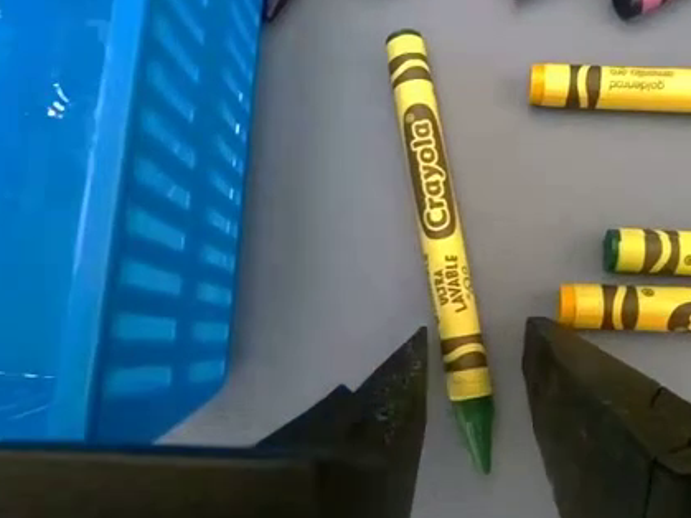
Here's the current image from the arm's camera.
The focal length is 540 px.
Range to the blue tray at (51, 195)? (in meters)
roughly 0.123 meters
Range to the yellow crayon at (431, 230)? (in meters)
roughly 0.108 meters
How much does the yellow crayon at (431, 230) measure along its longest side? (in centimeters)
roughly 9.2 centimeters
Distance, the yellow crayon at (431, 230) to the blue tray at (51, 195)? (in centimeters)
roughly 9.0 centimeters
